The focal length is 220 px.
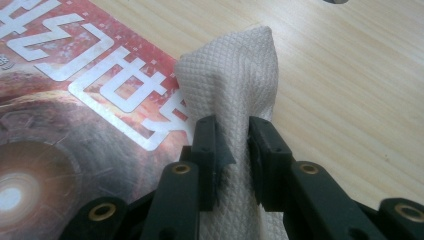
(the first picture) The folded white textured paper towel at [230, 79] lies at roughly 9.2 centimetres from the camera.
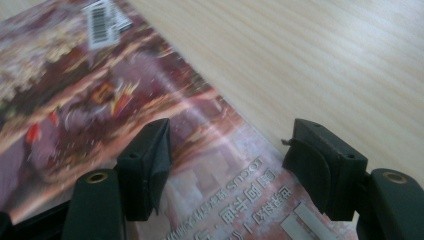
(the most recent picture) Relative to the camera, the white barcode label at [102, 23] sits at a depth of 15.5 centimetres.
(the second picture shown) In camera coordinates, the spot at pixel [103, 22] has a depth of 15.6 centimetres.
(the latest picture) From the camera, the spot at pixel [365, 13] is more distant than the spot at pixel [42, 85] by 2.4 centimetres.
